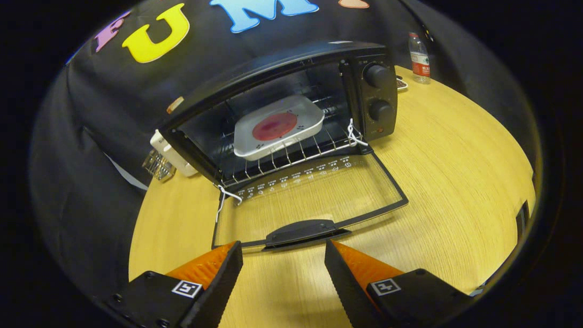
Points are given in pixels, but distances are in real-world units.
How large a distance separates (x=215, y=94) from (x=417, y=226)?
0.315 meters

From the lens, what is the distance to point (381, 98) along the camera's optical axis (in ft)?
0.663

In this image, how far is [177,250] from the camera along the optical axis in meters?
0.229

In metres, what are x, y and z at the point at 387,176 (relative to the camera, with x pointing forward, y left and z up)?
(0.183, -0.115, -0.015)

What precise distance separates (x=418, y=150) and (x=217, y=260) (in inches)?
13.38

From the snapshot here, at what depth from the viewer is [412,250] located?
0.478 ft

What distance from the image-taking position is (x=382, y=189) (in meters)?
0.222

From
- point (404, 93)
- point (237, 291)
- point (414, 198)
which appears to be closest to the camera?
point (237, 291)

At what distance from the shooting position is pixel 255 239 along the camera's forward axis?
0.711ft

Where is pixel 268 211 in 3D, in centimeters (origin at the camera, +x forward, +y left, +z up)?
(24.6, 3.4, -8.1)

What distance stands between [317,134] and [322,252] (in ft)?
0.626

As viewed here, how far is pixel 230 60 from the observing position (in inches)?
19.49

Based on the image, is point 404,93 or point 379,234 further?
point 404,93

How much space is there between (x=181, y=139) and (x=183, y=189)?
0.207 m

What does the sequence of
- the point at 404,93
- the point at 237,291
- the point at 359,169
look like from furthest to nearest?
1. the point at 404,93
2. the point at 359,169
3. the point at 237,291

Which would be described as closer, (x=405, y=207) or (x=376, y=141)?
(x=405, y=207)

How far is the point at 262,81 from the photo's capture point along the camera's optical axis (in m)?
0.170

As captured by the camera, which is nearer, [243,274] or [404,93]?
[243,274]

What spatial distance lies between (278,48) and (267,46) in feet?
0.150

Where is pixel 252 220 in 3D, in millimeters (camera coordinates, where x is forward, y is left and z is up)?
(241, 59, -96)

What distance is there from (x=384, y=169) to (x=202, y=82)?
2.216 feet

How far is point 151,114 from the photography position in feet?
1.745

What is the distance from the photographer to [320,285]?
0.150m
